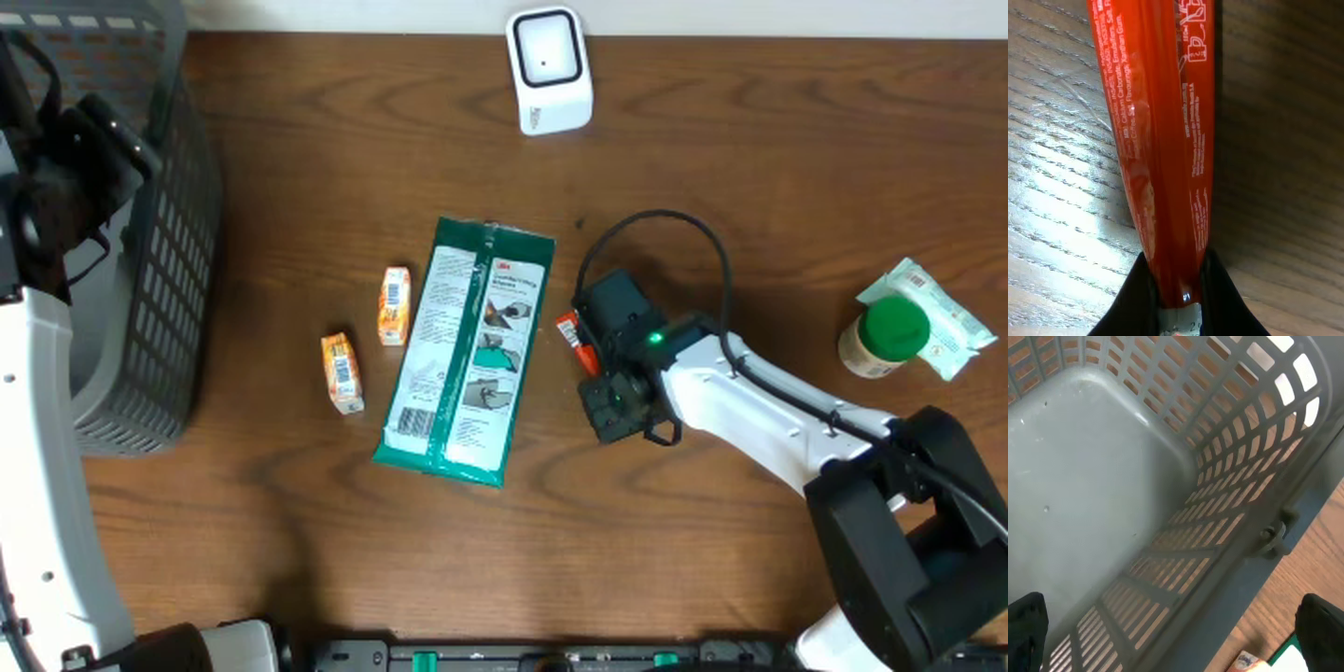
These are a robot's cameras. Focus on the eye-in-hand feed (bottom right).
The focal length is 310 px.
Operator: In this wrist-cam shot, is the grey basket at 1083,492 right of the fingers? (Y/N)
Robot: N
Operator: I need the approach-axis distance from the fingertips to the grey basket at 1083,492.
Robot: 0.271 metres
